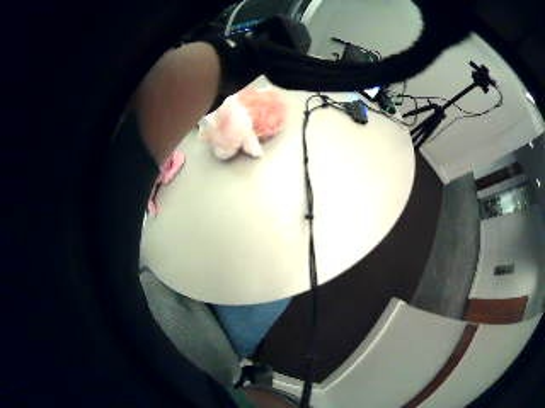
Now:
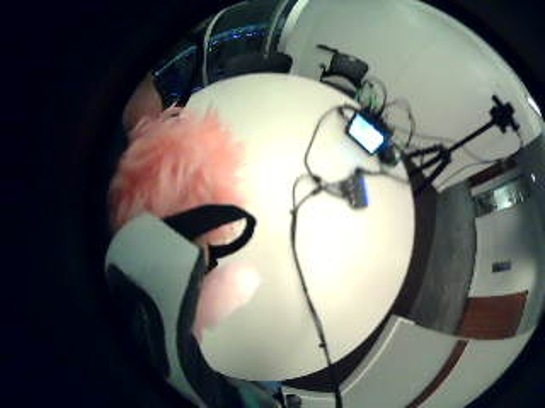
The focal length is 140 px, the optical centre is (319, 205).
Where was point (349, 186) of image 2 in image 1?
[352, 106]
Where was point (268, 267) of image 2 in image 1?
[276, 139]
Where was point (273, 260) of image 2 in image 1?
[282, 135]
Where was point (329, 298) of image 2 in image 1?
[333, 179]
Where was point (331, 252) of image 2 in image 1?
[336, 141]
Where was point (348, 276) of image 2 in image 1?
[352, 165]
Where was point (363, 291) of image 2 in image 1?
[369, 187]
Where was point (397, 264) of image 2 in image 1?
[402, 179]
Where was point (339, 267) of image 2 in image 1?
[344, 154]
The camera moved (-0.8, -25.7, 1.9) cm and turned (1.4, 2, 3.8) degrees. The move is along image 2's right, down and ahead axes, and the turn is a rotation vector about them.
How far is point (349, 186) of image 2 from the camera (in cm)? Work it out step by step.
In image 1: (352, 106)
Lens distortion: too large to triangulate
Depth ~ 35.0 cm
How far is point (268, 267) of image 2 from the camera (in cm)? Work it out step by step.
In image 1: (276, 139)
Lens distortion: too large to triangulate
Depth ~ 25.3 cm
